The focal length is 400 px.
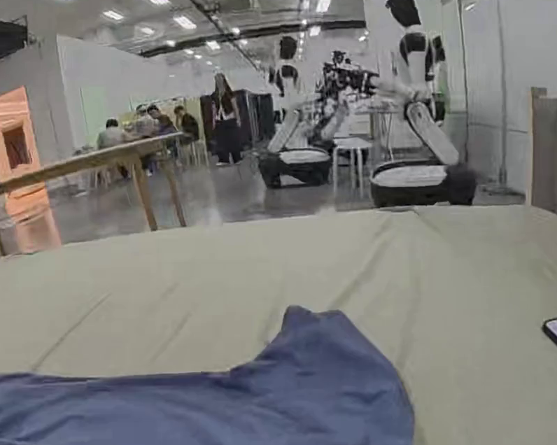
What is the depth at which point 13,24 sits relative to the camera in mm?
5657

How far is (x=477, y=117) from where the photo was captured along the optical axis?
3.498 m

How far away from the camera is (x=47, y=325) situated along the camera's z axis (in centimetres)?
68.1

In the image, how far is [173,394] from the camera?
1.417 ft

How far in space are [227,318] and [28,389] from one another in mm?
328

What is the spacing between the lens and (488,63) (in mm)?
3121

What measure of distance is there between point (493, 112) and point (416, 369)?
345.6 cm

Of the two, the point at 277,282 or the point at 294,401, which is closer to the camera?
the point at 294,401

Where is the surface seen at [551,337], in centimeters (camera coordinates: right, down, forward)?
(37.8, 13.9, 44.7)

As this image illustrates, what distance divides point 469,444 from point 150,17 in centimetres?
906.3

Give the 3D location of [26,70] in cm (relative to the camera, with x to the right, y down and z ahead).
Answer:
(-454.5, -305.4, 619.5)

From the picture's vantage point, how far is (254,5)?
8144 mm

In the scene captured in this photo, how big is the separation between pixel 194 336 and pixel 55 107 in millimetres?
7387

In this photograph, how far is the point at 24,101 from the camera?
6.389 meters

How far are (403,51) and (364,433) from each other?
8.139 ft

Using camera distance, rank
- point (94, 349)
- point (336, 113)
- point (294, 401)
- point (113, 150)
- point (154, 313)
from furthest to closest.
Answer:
1. point (336, 113)
2. point (113, 150)
3. point (154, 313)
4. point (94, 349)
5. point (294, 401)

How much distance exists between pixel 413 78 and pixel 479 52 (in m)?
1.566

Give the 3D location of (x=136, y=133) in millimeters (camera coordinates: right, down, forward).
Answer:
(-2392, -1582, 6492)

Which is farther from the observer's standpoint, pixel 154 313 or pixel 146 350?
pixel 154 313

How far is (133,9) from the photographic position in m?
7.419

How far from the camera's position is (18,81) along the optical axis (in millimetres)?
6246

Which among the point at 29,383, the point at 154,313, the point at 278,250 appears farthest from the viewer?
the point at 278,250

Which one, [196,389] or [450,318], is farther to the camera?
[450,318]
